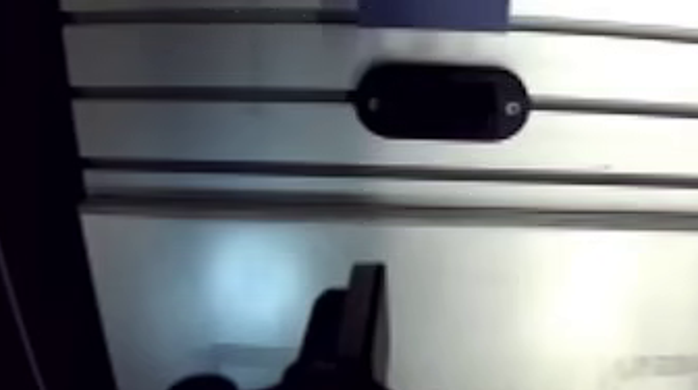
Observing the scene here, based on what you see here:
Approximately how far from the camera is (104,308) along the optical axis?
1.820ft

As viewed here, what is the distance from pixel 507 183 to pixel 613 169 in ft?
0.23

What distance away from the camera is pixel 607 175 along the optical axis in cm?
49.7

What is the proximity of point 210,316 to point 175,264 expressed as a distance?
0.05 metres

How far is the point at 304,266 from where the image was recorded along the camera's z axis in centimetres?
52.8

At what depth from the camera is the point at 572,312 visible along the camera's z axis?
534mm

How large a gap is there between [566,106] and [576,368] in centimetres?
20.1

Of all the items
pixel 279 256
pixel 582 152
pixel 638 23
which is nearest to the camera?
pixel 638 23

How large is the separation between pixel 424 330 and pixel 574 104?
0.615ft

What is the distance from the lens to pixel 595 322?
53.6cm

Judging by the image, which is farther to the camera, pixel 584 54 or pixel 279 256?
pixel 279 256

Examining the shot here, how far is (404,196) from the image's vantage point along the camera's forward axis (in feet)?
1.68

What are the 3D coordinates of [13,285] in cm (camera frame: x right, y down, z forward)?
(-22.0, 5.8, 48.5)

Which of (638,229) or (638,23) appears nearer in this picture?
(638,23)

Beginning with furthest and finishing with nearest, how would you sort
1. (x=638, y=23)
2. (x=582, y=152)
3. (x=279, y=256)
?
(x=279, y=256)
(x=582, y=152)
(x=638, y=23)

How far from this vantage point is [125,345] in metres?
0.57

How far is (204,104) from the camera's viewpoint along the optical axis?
19.44 inches

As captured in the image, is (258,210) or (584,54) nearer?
(584,54)

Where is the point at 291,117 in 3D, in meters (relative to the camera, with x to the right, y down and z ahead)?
(-0.036, -0.048, 0.493)

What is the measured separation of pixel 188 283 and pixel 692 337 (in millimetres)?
362

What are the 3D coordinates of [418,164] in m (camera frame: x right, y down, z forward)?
(0.044, -0.019, 0.502)

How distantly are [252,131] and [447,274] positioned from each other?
15.9 centimetres

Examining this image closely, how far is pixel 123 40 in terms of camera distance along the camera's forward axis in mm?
478
